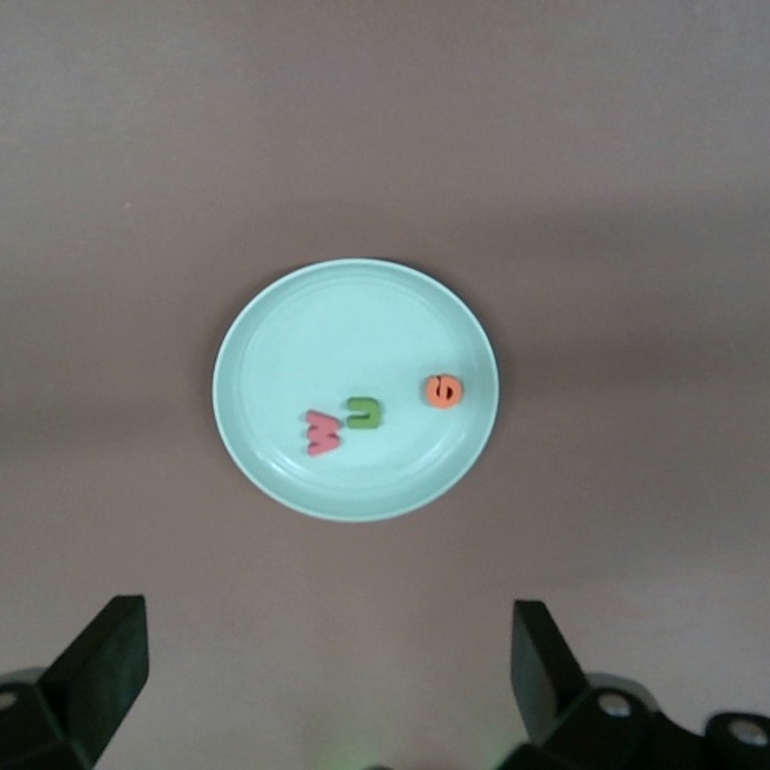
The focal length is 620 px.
(1) Is the blue plate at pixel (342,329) less than 0.1 m away from the gripper tips or not?
Solution: no
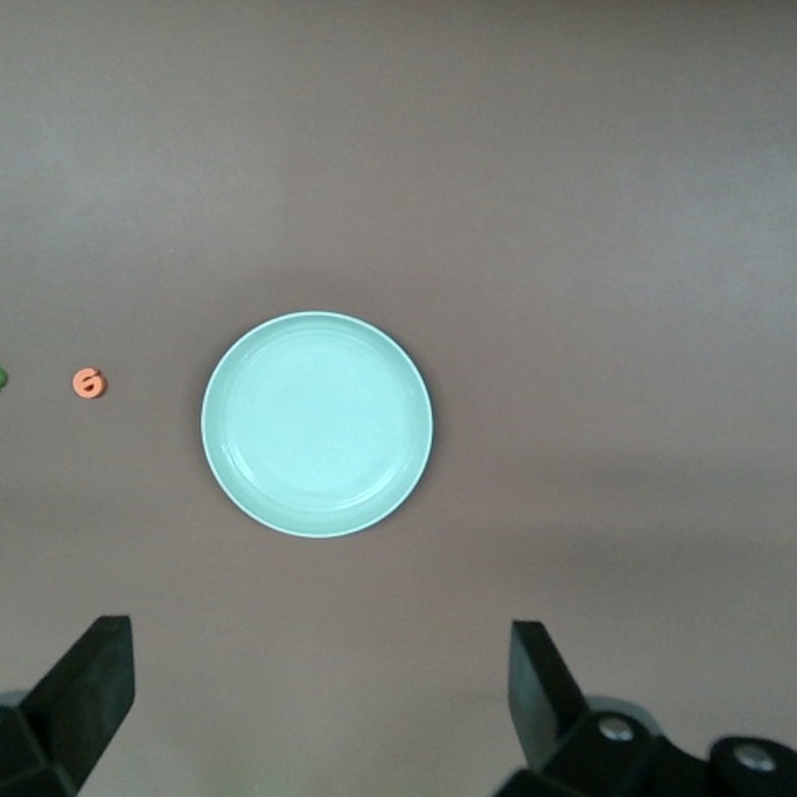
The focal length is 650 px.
(2) Is the blue plate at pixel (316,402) less than 0.17 m away from the gripper tips or not?
Solution: no
